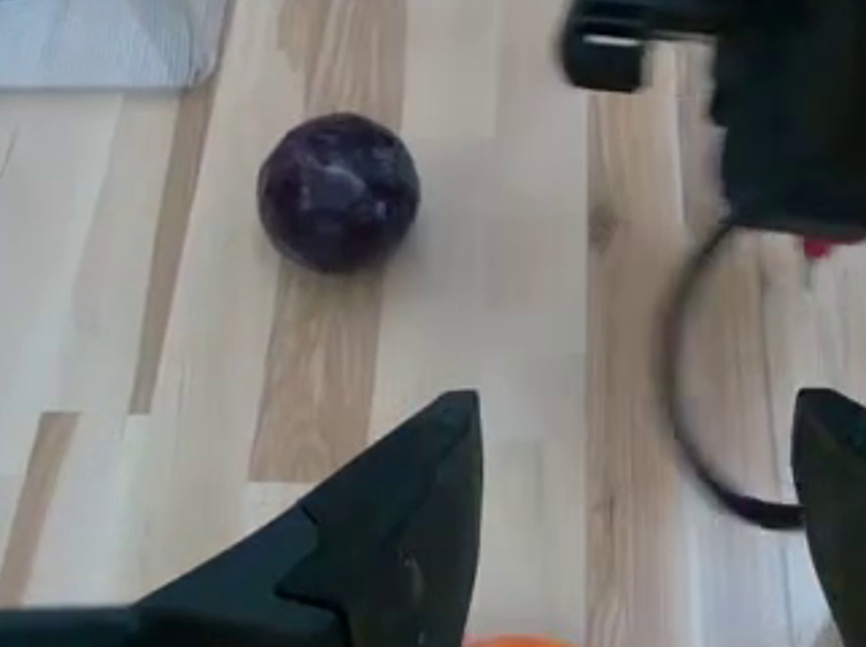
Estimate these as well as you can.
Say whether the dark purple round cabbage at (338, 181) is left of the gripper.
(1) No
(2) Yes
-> 2
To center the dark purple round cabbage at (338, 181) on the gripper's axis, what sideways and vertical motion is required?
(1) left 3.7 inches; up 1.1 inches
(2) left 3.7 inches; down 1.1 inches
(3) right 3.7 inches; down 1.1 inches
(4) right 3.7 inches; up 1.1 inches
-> 2
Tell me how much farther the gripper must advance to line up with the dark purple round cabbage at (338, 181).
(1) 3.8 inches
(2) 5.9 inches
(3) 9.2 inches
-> 3
